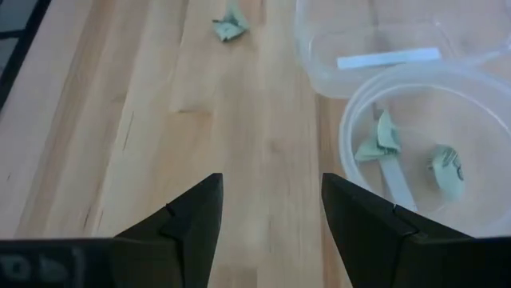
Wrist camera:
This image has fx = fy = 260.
The in-plane displacement between the gripper axis and the paper at (231,26) amounts to 32 mm to the left and 73 mm up.
The paper at (231,26) lies ahead of the gripper tips, along the gripper axis, by 178 mm.
